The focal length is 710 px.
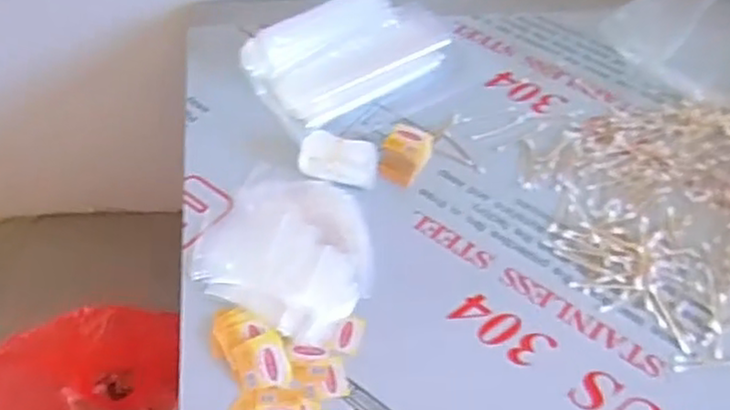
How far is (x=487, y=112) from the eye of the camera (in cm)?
88.7

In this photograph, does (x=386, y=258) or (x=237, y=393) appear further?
(x=386, y=258)

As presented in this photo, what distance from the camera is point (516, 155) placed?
0.839 meters

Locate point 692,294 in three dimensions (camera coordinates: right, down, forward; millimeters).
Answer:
(323, 88, 733)

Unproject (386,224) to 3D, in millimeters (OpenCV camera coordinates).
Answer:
(22, 21, 758)

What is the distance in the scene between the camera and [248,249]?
2.374 ft

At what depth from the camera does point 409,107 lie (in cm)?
89.3

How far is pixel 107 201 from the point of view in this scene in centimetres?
144.0

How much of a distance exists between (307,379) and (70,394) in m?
0.549

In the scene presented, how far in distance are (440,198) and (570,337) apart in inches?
7.87

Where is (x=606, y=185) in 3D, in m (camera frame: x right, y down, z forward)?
(0.266, -0.022, 0.815)

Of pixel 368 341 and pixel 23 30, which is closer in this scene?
pixel 368 341

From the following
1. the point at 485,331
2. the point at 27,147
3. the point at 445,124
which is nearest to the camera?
the point at 485,331

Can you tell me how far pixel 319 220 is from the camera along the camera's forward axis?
74.2 centimetres

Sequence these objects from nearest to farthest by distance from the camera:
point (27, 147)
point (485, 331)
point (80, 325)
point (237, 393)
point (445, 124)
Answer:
1. point (237, 393)
2. point (485, 331)
3. point (445, 124)
4. point (80, 325)
5. point (27, 147)

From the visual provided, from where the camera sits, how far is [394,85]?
90.6cm

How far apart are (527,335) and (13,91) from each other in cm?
122.3

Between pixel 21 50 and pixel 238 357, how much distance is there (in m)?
1.126

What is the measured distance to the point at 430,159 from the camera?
32.55 inches

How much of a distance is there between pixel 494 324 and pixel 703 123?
0.394 m

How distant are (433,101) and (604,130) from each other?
0.204 meters

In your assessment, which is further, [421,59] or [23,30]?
[23,30]

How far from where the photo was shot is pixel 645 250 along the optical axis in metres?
0.753
